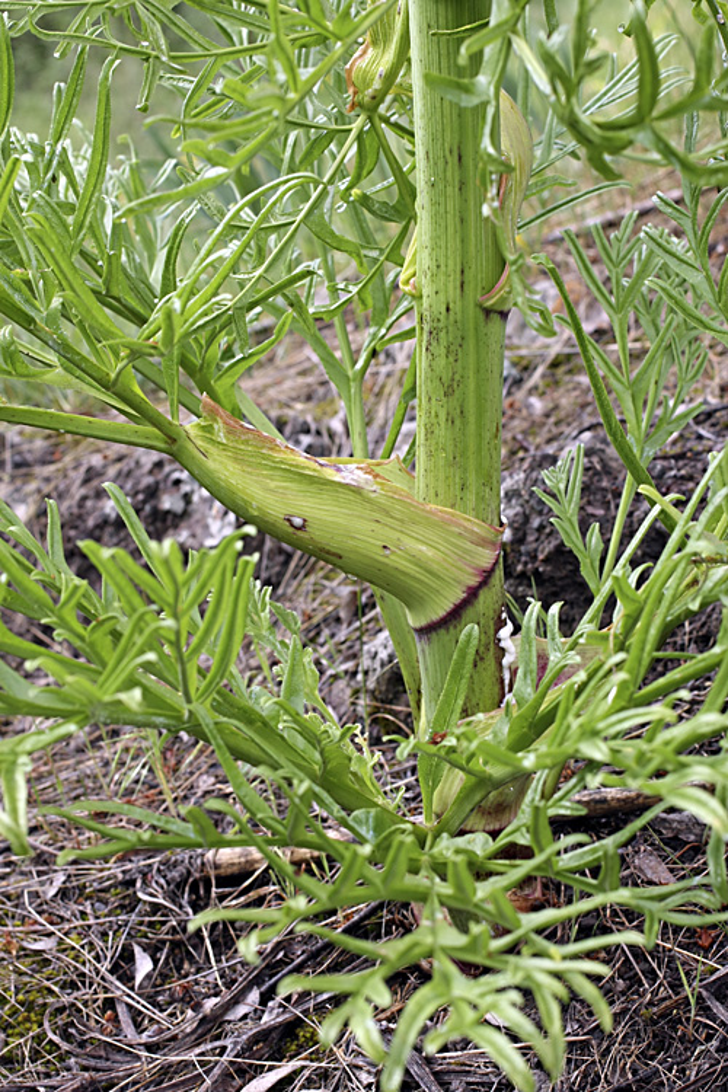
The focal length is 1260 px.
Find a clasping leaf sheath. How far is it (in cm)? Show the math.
Pixel: (347, 514)
Endpoints: (187, 436), (484, 584)
Apparent size = √((484 − 187)² + (584 − 436)²) = 332 px
True size ≈ 9.5 cm
Distance from the camera = focal length × true size / apparent size = 1260 × 9.5 / 332 = 36.1 cm
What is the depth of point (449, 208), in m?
0.354
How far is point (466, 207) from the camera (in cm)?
35.4
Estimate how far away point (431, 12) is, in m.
0.340
